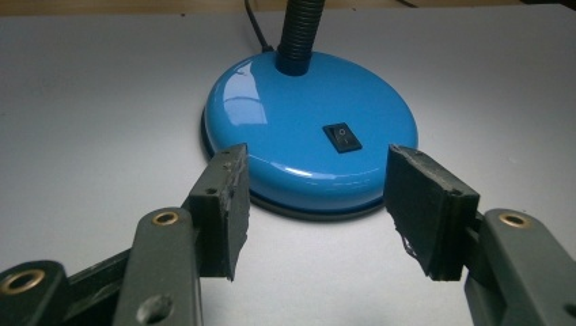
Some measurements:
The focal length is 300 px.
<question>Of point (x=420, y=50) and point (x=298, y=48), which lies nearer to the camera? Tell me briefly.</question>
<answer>Point (x=298, y=48) is closer to the camera.</answer>
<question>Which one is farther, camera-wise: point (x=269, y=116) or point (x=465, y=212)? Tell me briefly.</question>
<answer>Point (x=269, y=116) is deeper.</answer>
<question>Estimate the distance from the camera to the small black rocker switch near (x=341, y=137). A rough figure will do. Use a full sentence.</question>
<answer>The small black rocker switch near (x=341, y=137) sits about 17 cm away.</answer>
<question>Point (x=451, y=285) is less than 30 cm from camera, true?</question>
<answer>Yes</answer>
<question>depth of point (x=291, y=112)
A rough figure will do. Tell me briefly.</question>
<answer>It's about 18 cm away.</answer>
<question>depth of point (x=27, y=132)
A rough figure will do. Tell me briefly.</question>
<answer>17 cm, roughly.</answer>
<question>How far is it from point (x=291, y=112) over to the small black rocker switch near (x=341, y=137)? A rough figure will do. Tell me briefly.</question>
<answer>Just about 3 cm.</answer>
